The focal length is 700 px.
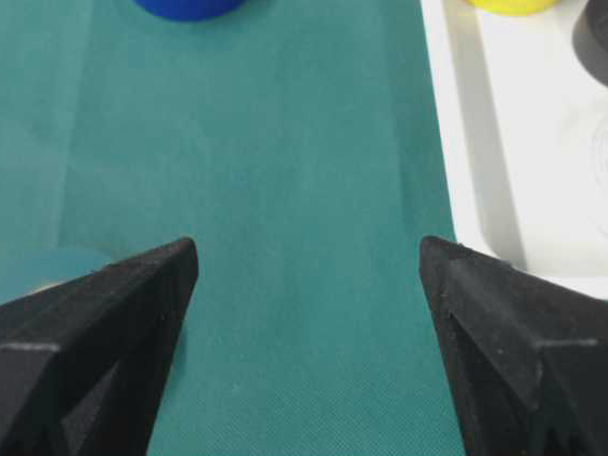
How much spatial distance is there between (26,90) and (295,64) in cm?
13.6

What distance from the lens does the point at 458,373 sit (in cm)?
13.0

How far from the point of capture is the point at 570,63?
37.5 centimetres

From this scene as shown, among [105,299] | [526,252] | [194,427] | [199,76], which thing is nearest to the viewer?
[105,299]

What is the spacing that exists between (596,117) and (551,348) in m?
0.304

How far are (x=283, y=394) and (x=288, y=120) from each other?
13.8cm

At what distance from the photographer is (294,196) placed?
0.333 metres

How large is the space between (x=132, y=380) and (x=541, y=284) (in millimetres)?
73

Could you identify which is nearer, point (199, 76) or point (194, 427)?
point (194, 427)

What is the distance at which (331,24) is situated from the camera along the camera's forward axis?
0.382 meters

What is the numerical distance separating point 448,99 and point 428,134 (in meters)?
0.041

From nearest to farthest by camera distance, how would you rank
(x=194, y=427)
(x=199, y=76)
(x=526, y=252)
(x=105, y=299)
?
1. (x=105, y=299)
2. (x=194, y=427)
3. (x=526, y=252)
4. (x=199, y=76)

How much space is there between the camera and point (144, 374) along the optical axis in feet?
0.422

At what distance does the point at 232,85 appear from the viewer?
14.23 inches

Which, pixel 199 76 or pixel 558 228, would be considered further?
pixel 199 76

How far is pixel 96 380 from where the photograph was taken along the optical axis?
0.105 meters

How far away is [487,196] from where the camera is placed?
1.099 ft

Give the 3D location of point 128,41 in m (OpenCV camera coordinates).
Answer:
(-0.092, -0.098, 0.371)

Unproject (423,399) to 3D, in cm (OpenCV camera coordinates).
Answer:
(4.9, 7.1, 29.1)

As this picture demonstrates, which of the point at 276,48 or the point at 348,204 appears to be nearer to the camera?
the point at 348,204

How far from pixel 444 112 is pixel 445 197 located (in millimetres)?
45

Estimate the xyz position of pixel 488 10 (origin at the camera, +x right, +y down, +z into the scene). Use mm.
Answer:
(102, -121, 390)

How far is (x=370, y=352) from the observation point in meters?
0.299
